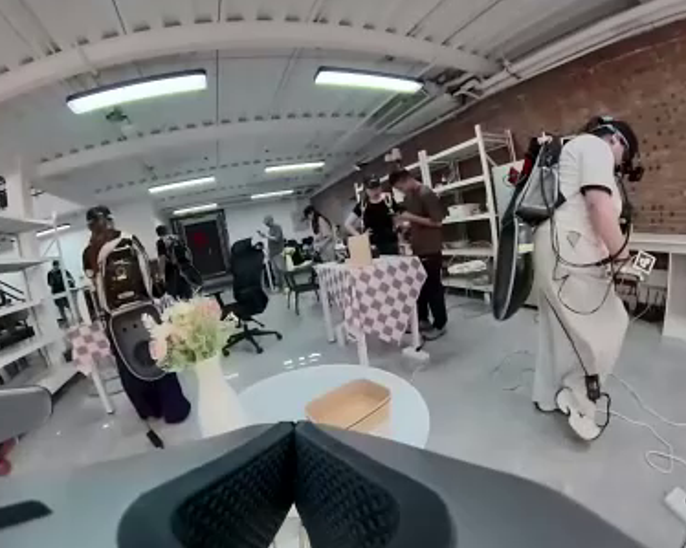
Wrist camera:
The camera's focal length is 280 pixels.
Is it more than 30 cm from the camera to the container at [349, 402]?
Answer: Yes
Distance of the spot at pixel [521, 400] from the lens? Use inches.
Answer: 54.6 in
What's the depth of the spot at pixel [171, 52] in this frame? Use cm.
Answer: 150.8 cm
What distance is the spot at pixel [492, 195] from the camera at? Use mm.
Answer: 2816 mm
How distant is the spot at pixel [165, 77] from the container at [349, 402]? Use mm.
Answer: 2454 mm
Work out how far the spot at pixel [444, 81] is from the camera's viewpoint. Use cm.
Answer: 314.7 cm
